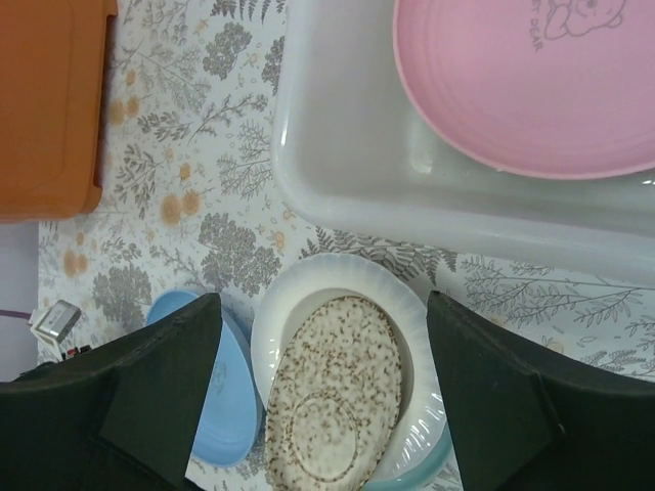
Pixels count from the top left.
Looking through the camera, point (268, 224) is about 16.2 inches away.
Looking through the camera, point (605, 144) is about 7.9 inches away.
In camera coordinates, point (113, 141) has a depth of 22.2 inches.
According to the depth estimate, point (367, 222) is 8.3 inches from the camera.
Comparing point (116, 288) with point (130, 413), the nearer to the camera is point (130, 413).
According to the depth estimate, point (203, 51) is 17.9 inches from the camera.
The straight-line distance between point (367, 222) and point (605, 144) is 4.9 inches.
